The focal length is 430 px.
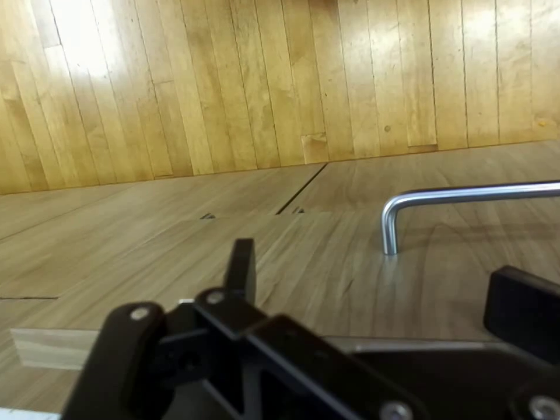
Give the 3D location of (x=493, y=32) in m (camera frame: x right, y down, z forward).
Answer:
(0.403, -0.335, 0.798)

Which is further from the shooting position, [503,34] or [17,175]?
[17,175]

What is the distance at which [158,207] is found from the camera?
733mm

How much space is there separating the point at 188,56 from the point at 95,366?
103.9cm

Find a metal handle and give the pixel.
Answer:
(513, 192)

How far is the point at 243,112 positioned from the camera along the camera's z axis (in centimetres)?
102.1

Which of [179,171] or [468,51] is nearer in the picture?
[468,51]

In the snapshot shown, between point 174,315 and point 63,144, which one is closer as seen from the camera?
point 174,315

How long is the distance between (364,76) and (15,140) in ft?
3.381

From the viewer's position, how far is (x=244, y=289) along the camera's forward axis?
0.417ft

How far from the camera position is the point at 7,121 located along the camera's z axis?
126.8 cm

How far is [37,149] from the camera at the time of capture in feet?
4.132

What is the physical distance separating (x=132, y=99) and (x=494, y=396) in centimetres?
115.7

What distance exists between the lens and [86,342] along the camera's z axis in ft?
0.612

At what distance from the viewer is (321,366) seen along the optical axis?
8.4 cm

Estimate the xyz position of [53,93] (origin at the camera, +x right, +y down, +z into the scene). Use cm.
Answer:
(-62.0, -32.1, 118.8)

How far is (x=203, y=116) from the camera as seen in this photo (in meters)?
1.059

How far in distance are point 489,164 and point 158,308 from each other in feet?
2.242
